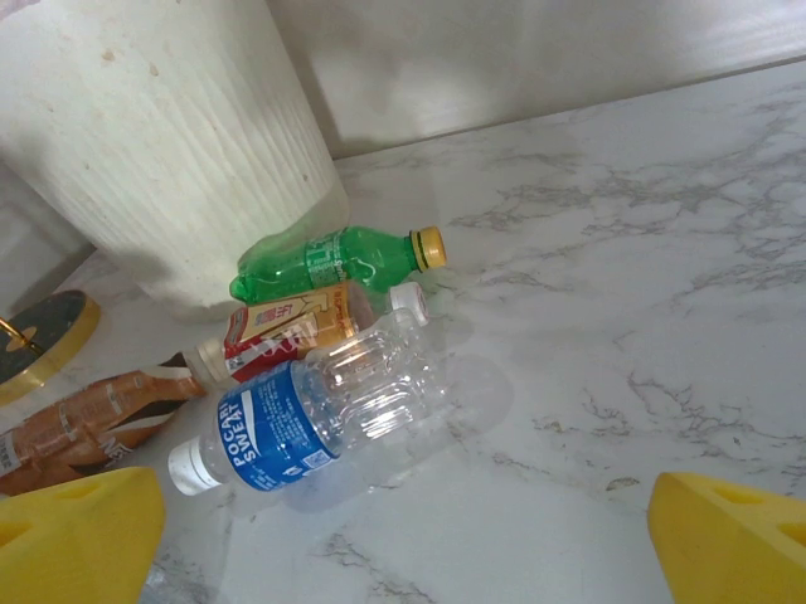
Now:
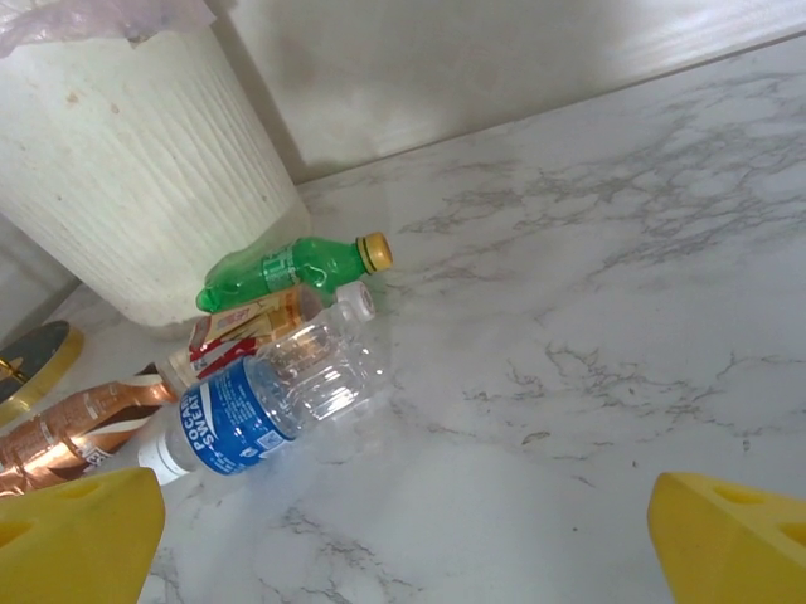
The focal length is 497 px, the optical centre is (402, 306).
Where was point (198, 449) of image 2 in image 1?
[237, 465]
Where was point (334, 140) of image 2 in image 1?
[375, 115]
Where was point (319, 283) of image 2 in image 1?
[366, 279]
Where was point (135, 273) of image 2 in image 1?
[163, 252]
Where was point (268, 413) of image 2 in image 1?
[316, 429]
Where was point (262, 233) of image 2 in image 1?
[301, 216]
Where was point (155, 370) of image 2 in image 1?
[183, 362]
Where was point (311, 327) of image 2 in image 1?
[368, 337]
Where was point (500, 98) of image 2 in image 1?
[563, 83]
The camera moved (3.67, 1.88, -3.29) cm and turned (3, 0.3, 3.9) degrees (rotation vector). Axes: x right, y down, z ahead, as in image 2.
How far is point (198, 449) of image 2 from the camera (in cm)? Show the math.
Match in image 1: (237, 465)
Lens distortion: small
Without the rotation = (237, 465) rotated by (-3, -0.3, -3.9) degrees = (243, 506)
Shift in y = 506 - 449 = 57 px
Pixels from centre = 506 - 306 = 200 px
Depth = (focal length × move down - pixels from centre × move ahead) / shift = (497 × 1.88 - 200 × (-3.29)) / 57 = (934.36 - (-658)) / 57 = 1592.36 / 57 = 27.9 cm
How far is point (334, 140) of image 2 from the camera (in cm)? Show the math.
Match in image 1: (375, 115)
Lens distortion: small
Without the rotation = (375, 115) rotated by (-3, -0.3, -3.9) degrees = (361, 147)
Shift in x = 361 - 334 = 27 px
Pixels from centre = 361 - 402 = -41 px
Depth = (focal length × move right - pixels from centre × move ahead) / shift = (497 × 3.67 - (-41) × (-3.29)) / 27 = (1823.99 - 134.89) / 27 = 1689.1 / 27 = 62.6 cm
